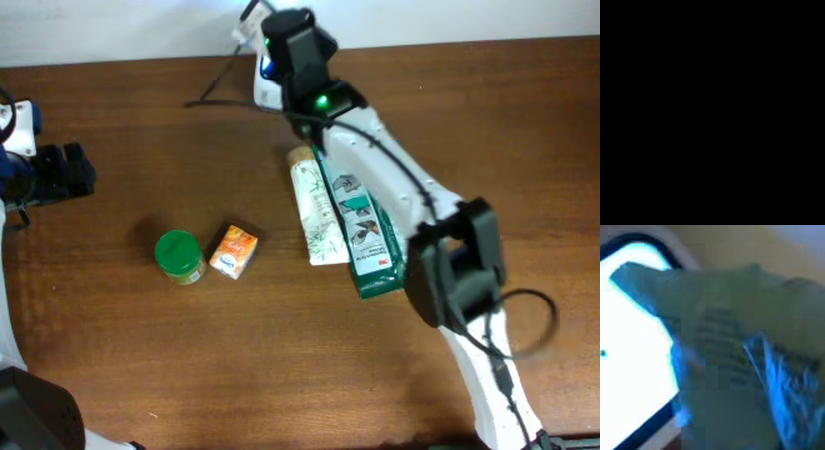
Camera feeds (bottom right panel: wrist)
(1) What is the distance between the camera and the spot at pixel (x=764, y=239)? Reply in plain English.
Solution: The spot at pixel (x=764, y=239) lies at roughly 0.238 m from the camera.
(2) What's the as-the-crow-flies distance from the spot at pixel (x=640, y=441) to the spot at pixel (x=640, y=374)? Reply in plain English.
Solution: The distance from the spot at pixel (x=640, y=441) to the spot at pixel (x=640, y=374) is 0.026 m.
(3) Using depth, how far is the spot at pixel (x=764, y=239) from the spot at pixel (x=660, y=248)? Reply in plain English.
Solution: distance from the spot at pixel (x=764, y=239) to the spot at pixel (x=660, y=248) is roughly 0.049 m
(4) Any idea how far the spot at pixel (x=622, y=367) is from the spot at pixel (x=665, y=239)? Reply in plain English.
Solution: Measured in 3D, the distance from the spot at pixel (x=622, y=367) to the spot at pixel (x=665, y=239) is 0.057 m.
(5) depth from camera for the spot at pixel (x=660, y=248)
Reply in plain English.
Solution: In camera coordinates, the spot at pixel (x=660, y=248) has a depth of 0.225 m.
